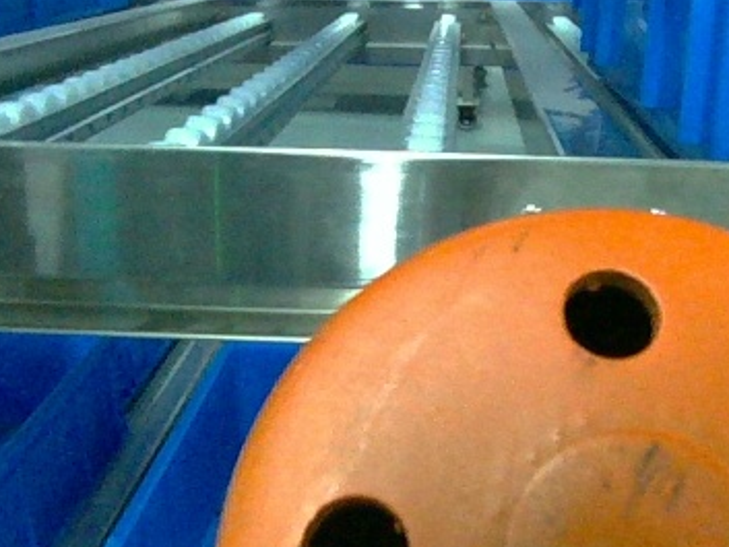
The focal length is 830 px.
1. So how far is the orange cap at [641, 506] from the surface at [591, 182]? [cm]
32.2
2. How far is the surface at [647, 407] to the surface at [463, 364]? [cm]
1.6
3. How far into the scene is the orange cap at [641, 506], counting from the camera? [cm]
6.3
